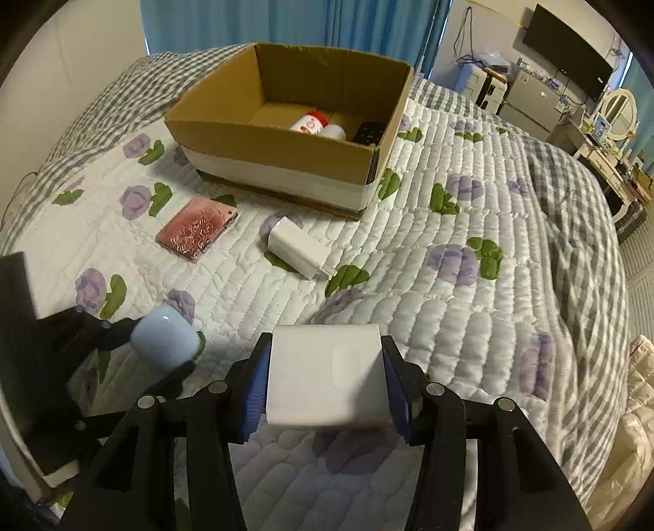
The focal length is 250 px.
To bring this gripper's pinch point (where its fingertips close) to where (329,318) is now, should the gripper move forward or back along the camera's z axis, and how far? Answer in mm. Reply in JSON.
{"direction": "forward", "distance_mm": 55}

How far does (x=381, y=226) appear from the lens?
26.2 cm

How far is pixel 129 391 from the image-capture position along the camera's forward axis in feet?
0.482

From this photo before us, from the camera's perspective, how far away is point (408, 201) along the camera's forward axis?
26.4 centimetres

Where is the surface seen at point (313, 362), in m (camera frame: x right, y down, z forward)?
(-0.005, 0.035, 0.097)

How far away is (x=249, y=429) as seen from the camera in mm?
64

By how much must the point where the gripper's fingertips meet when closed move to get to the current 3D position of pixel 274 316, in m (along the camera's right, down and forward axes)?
(-0.047, 0.000, 0.086)

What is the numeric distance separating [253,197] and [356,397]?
0.801 feet

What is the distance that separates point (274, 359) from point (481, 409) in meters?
0.080

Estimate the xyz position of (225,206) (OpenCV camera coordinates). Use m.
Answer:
(-0.104, -0.070, 0.238)

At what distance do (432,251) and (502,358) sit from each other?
11.1 centimetres

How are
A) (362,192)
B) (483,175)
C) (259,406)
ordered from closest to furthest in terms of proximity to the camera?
(259,406) < (362,192) < (483,175)

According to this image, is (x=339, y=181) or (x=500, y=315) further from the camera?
(x=339, y=181)

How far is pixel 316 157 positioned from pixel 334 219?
9.0 cm

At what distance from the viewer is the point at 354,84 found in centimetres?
26.6

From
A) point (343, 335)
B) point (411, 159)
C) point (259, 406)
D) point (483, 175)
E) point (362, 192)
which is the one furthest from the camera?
point (411, 159)

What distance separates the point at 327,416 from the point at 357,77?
35.6 centimetres

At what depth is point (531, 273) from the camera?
0.474 ft

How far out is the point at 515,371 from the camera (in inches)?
3.77

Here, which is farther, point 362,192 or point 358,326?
point 362,192

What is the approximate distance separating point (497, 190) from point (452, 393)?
0.245 meters

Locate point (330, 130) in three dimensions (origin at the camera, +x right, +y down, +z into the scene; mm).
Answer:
(4, -171, 265)

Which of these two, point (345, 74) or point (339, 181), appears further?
point (345, 74)

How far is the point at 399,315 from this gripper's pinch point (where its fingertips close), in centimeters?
4.8

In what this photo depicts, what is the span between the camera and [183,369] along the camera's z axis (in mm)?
154

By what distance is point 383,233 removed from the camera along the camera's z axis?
0.254 m

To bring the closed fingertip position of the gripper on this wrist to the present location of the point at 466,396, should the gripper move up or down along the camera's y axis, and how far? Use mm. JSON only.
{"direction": "down", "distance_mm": 23}
